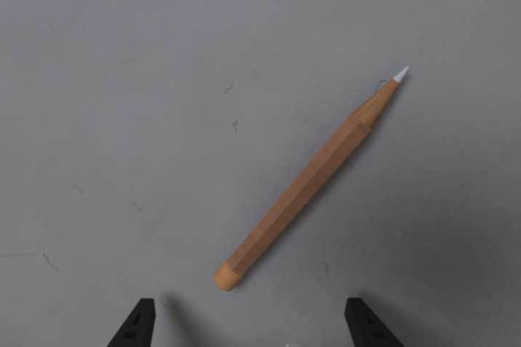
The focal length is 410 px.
Sideways distance, fingertips to the pencil @ (306, 184)? No need to be exact. Say it as you would aloud.
Answer:
right: sixteen millimetres
Quick one: in the hand's frame, is the pencil @ (306, 184) up or down from the tool line, and how far? No need to be exact. Say it as you would aloud.
Answer:
up: forty-eight millimetres
Where does the surface at (498, 253) sit laterally compared with the fingertips? No need to be exact. Say it as you would aloud.
Answer:
right: ninety-three millimetres
I want to know the distance between the gripper fingertips and the surface at (441, 150). No need to be exact. Say it as you would aloud.
Answer:
eighty-five millimetres
